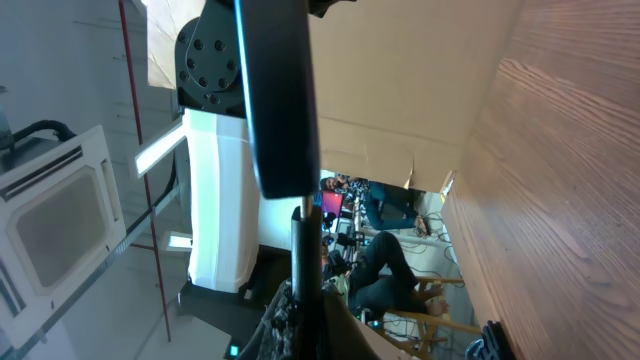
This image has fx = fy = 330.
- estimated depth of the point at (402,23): 0.70 meters
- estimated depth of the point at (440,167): 0.84 meters
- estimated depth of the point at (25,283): 1.94 meters
